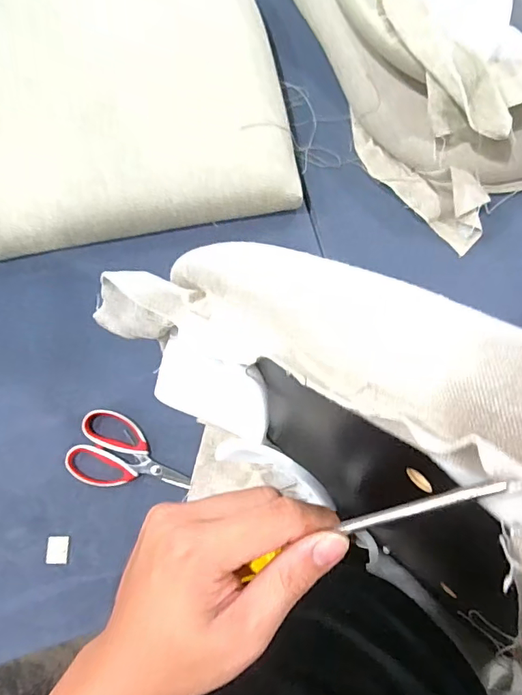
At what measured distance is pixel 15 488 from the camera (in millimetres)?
657

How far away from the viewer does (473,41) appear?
0.612 metres

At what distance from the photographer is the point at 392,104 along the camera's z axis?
0.704 meters

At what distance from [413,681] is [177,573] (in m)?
0.201

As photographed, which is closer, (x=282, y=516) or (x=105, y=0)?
(x=282, y=516)

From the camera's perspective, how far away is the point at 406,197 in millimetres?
724

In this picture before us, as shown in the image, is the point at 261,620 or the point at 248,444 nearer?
the point at 261,620

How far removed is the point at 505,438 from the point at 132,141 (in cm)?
61.9

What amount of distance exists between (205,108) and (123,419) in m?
0.427

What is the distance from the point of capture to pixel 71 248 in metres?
0.696

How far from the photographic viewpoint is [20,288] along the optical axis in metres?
0.699

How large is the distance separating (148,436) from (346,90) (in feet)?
1.941

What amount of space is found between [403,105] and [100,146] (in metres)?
0.410

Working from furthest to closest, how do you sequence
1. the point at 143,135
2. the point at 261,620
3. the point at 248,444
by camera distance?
the point at 143,135
the point at 248,444
the point at 261,620

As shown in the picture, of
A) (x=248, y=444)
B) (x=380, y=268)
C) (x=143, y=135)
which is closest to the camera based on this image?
(x=248, y=444)

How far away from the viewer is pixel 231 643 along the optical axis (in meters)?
0.206

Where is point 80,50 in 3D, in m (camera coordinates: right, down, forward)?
(-0.228, -0.376, 0.689)

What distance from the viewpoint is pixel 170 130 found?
0.661 metres

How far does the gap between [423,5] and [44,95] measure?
1.591 ft

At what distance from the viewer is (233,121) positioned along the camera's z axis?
67.1 centimetres

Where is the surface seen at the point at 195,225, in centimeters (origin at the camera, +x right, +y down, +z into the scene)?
(-9.1, -17.0, 72.3)

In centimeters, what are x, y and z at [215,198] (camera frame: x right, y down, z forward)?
(-5.8, -19.8, 68.8)
